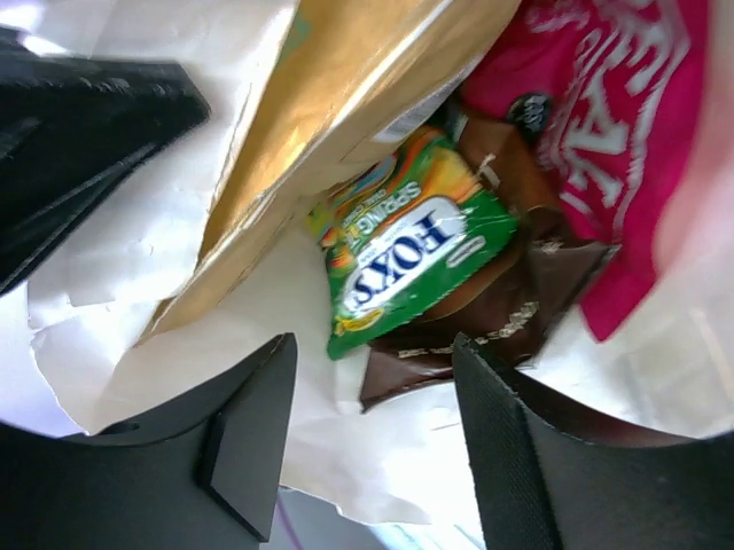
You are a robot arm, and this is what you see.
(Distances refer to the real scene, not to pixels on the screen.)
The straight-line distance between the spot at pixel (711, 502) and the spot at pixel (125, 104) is 15.4 centimeters.
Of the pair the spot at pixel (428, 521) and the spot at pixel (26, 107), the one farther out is the spot at pixel (428, 521).
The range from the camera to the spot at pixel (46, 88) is 11.7 centimeters.
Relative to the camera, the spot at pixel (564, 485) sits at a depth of 6.1 centimeters.
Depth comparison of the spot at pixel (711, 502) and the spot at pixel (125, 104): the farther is the spot at pixel (125, 104).
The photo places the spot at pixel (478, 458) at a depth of 11.3 centimeters.
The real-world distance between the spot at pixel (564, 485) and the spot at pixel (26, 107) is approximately 14.9 centimeters.
